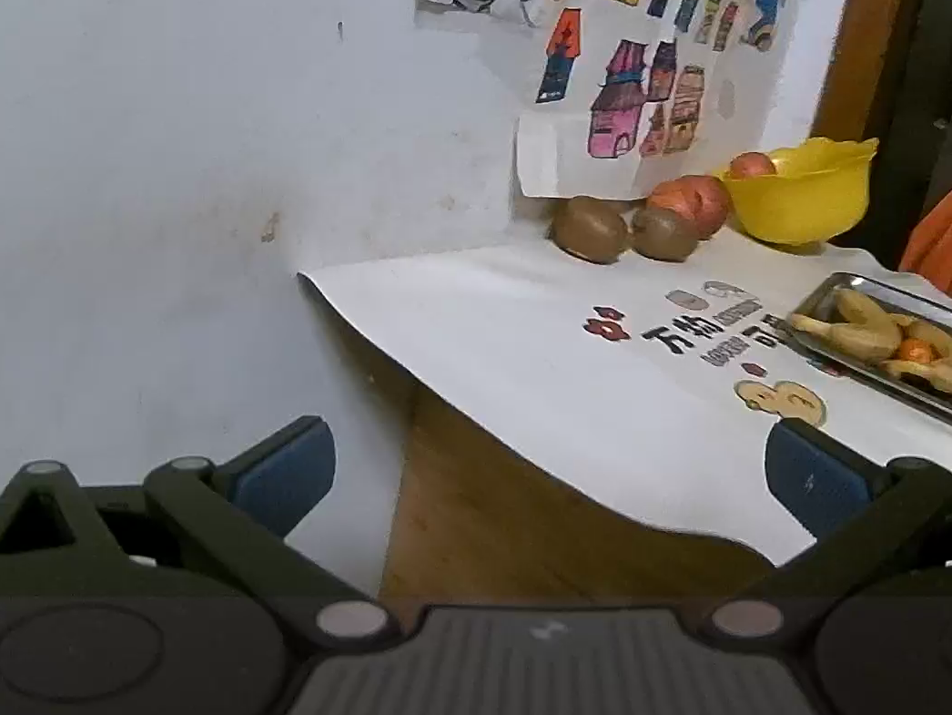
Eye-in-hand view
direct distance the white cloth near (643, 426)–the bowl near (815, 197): 494 mm
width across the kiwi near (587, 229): 66 mm
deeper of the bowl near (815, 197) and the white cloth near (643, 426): The bowl
